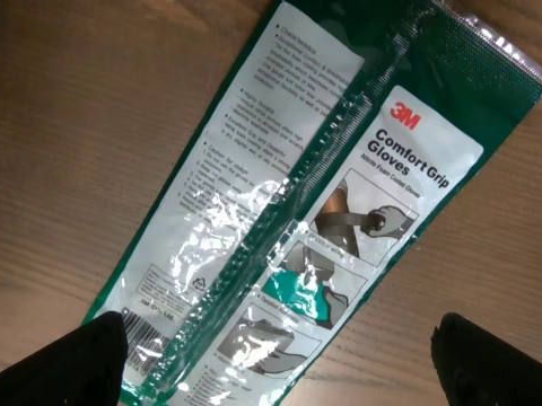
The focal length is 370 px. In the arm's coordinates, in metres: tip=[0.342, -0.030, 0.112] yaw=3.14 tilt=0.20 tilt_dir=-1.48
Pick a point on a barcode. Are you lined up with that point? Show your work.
Barcode: at (147, 342)
Going straight down, the gripper lands at: (279, 210)
Error right in the picture ~ -0.087 m
Error up in the picture ~ -0.093 m
Picture right, in the arm's axes = (cos(yaw), sin(yaw)) = (cos(3.14), sin(3.14)) = (-1.000, 0.002)
Picture up, in the arm's axes = (-sin(yaw), cos(yaw)) = (-0.002, -1.000)
Move = error right * picture right + error up * picture up = -0.087 * (-1.000, 0.002) + (-0.093) * (-0.002, -1.000) = (0.087, 0.093) m
Target = tip + move = (0.342, -0.030) + (0.087, 0.093) = (0.429, 0.063) m
Distance to move = sqrt(0.087**2 + 0.093**2) = 0.127 m
Lined up (within 0.02 m)? 0.127 >= 0.02, so no
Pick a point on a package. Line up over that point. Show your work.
Package: at (378, 91)
Going straight down, the gripper lands at: (279, 210)
Error right in the picture ~ 0.051 m
Error up in the picture ~ 0.066 m
Picture right, in the arm's axes = (cos(yaw), sin(yaw)) = (cos(3.14), sin(3.14)) = (-1.000, 0.002)
Picture up, in the arm's axes = (-sin(yaw), cos(yaw)) = (-0.002, -1.000)
Move = error right * picture right + error up * picture up = 0.051 * (-1.000, 0.002) + 0.066 * (-0.002, -1.000) = (-0.051, -0.066) m
Target = tip + move = (0.342, -0.030) + (-0.051, -0.066) = (0.291, -0.096) m
Distance to move = sqrt((-0.051)**2 + (-0.066)**2) = 0.083 m
Lined up before the move (within 0.02 m)? 0.083 >= 0.02, so no
